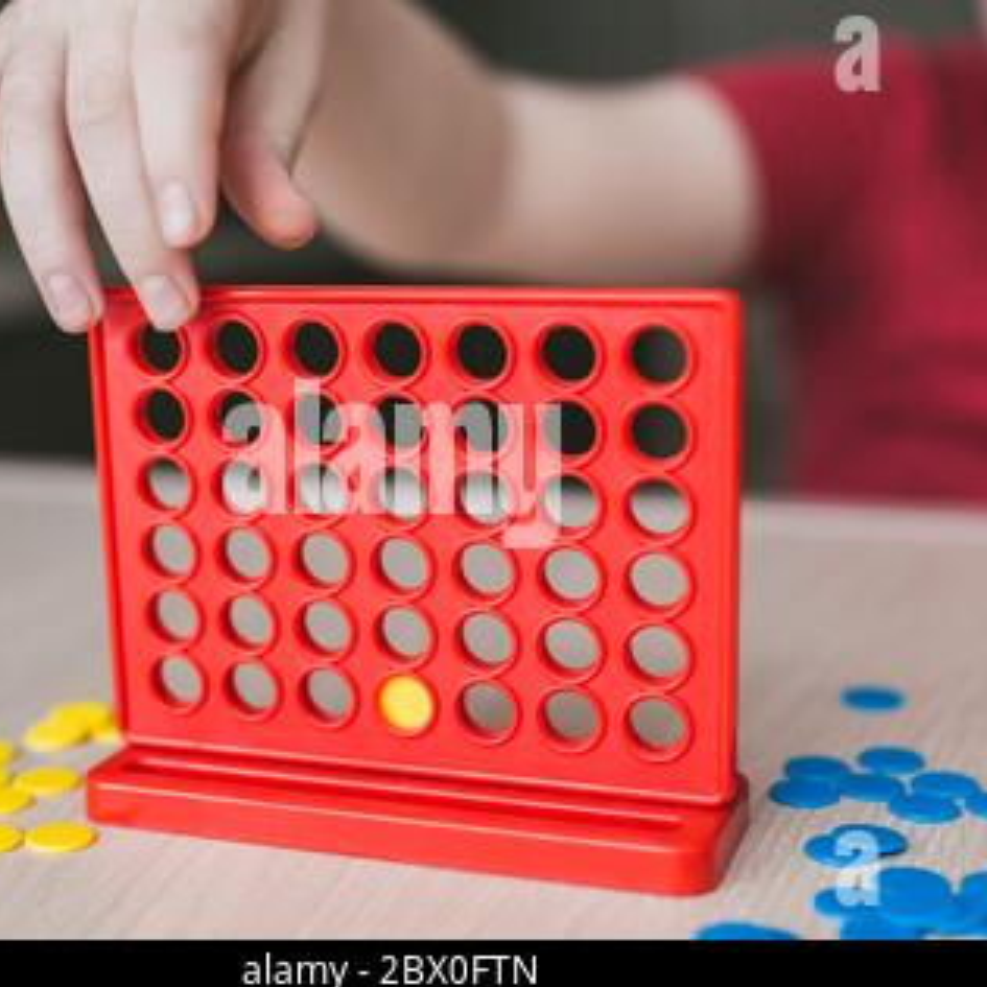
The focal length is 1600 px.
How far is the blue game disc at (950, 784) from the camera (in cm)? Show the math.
Endpoints: (912, 778), (981, 789)
Actual size ≈ 2.1 cm
Apparent size = √((981 - 912)² + (789 - 778)²) = 70 px
Depth = focal length · actual size / apparent size = 1600 · 2.1 / 70 = 48.0 cm
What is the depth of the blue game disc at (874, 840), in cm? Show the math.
Endpoints: (832, 839), (908, 842)
Actual size ≈ 2.1 cm
Apparent size = √((908 - 832)² + (842 - 839)²) = 76 px
Depth = focal length · actual size / apparent size = 1600 · 2.1 / 76 = 44.2 cm
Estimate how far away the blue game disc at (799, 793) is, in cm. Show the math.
Endpoints: (768, 793), (839, 797)
Actual size ≈ 2.1 cm
Apparent size = √((839 - 768)² + (797 - 793)²) = 71 px
Depth = focal length · actual size / apparent size = 1600 · 2.1 / 71 = 47.3 cm
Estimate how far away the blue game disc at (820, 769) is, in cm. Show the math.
Endpoints: (782, 768), (850, 768)
Actual size ≈ 2.1 cm
Apparent size = 850 - 782 = 68 px
Depth = focal length · actual size / apparent size = 1600 · 2.1 / 68 = 49.4 cm
